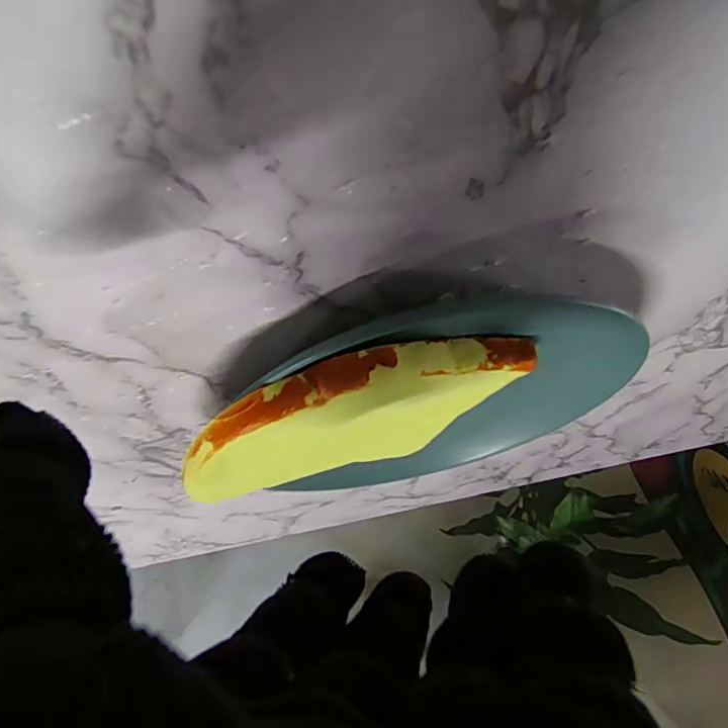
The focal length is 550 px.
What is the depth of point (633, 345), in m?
0.20
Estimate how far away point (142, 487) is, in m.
0.31
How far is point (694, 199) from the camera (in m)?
0.16
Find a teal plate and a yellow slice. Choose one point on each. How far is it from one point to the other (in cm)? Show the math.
Teal plate: pixel (590, 340), depth ≈ 20.3 cm
Yellow slice: pixel (361, 411), depth ≈ 19.1 cm
Offset in the image plane ≈ 8.9 cm
Depth offset = 20.3 - 19.1 = 1.2 cm
Total distance = sqrt(offset in the image plane^2 + depth offset^2) = sqrt(8.9^2 + 1.2^2) = 9.0 cm
